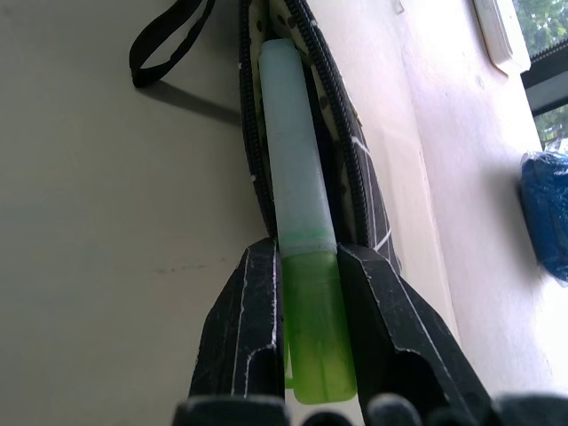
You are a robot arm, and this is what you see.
depth at the highlighter seen at (302, 267) (centimeters) = 9.0
camera-to-surface at (233, 284) distance (centimeters) = 7.4
farthest of the surface at (332, 351) and the surface at (482, 140) = surface at (482, 140)
the surface at (453, 242) distance from lens (centimeters) = 25.5
greater camera distance (the surface at (465, 299), the surface at (311, 165)) = surface at (465, 299)
3D distance between the highlighter seen at (302, 267) and the surface at (332, 351) (centimeters) = 2.1
the surface at (269, 251) z distance from camera (centimeters) = 8.8
